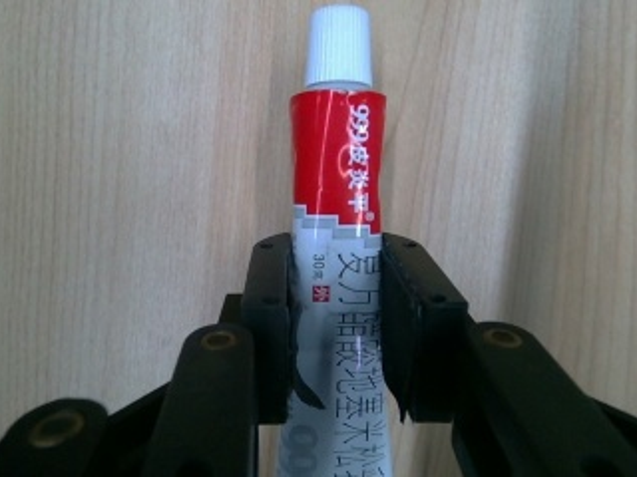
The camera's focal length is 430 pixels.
**Question:** Roughly how far is the spot at 456,324 from the spot at 421,438 in the actual scene in cm?
**Answer:** 3.7 cm

**Question:** i need the depth for the spot at 271,189
Give it in cm.
**Answer:** 11.3 cm

**Question:** How far is the spot at 367,336 to the spot at 486,165 in cm?
**Answer:** 5.8 cm

**Question:** Depth estimate for the spot at 66,237, please. Give it in cm.
**Answer:** 11.2 cm

**Question:** Next, the distance between the spot at 430,52 and the spot at 66,237. Give it in cm.
**Answer:** 10.8 cm

**Question:** Looking at this photo, what's the depth of the spot at 430,52 in cm?
**Answer:** 11.3 cm

**Question:** Find the depth of the spot at 367,336. Give it in cm.
**Answer:** 9.0 cm

